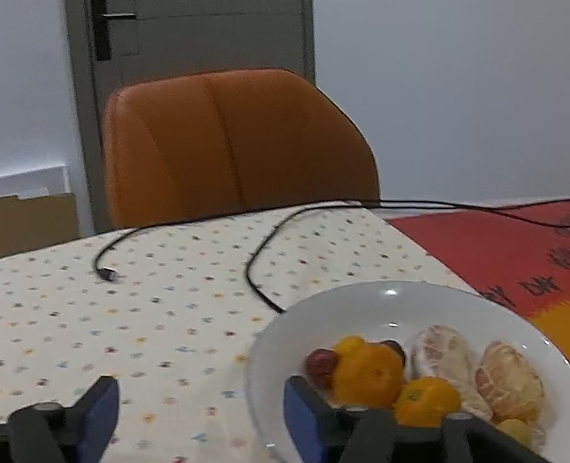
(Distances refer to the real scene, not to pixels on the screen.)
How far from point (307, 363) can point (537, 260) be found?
13.28 inches

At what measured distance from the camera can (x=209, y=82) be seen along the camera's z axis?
72.1cm

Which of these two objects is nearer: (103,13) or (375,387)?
(375,387)

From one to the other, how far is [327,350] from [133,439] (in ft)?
0.42

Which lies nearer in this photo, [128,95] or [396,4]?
[128,95]

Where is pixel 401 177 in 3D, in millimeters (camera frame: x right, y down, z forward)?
(348, -162, 1377)

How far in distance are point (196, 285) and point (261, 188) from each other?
362 millimetres

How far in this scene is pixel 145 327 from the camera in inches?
13.72

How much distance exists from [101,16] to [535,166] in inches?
53.50

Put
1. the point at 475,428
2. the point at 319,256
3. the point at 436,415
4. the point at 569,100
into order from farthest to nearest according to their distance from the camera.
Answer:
the point at 569,100
the point at 319,256
the point at 436,415
the point at 475,428

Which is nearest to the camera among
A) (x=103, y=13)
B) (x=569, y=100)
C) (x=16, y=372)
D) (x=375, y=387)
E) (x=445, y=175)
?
(x=375, y=387)

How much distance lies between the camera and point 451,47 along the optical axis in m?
1.06

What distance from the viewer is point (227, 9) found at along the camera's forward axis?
1548 mm

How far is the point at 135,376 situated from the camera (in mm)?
295

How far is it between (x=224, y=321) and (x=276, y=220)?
0.656ft

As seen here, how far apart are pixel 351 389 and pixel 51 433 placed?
0.20 m

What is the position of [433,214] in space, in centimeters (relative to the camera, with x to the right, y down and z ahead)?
(18.9, -2.3, 57.9)

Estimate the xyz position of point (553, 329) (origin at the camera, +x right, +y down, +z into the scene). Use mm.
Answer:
(238, 78, 359)

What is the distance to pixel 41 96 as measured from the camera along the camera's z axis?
4.624 feet

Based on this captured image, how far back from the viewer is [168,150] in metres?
0.61

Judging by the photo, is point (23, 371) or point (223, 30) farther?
point (223, 30)

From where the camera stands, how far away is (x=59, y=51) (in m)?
1.38

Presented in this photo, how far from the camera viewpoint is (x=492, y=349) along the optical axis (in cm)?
28.0
